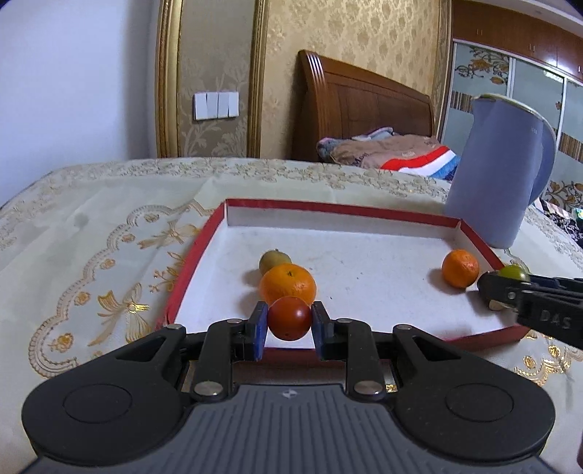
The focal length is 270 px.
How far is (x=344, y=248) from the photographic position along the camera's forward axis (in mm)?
306

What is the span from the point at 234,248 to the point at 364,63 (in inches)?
64.26

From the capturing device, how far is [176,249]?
0.897 feet

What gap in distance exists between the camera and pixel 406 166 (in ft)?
3.501

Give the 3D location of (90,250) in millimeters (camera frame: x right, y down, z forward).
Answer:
(-236, 9, 263)

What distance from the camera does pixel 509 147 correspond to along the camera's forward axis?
0.291 m

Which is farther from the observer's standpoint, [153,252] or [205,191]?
[205,191]

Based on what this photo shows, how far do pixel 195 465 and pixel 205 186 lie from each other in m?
0.416

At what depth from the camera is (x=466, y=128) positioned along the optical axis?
9.264 ft

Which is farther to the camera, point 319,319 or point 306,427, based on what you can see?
point 319,319

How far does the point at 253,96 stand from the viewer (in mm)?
927

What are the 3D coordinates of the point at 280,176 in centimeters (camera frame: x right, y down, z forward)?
(-1.6, -12.1, 49.4)

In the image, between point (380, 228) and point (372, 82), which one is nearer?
point (380, 228)

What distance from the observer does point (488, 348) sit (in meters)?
0.188

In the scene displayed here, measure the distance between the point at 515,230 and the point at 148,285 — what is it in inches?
20.79

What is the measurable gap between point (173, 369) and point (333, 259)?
0.760 feet

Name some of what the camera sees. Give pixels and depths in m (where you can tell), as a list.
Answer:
- red tomato (290, 318): 0.132 m
- embroidered tablecloth (91, 233): 0.291 m
- green tomato (514, 272)
- small yellow-green fruit (274, 260): 0.238 m
- red-rimmed tray (328, 209): 0.325 m

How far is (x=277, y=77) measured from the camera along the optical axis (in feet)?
3.319
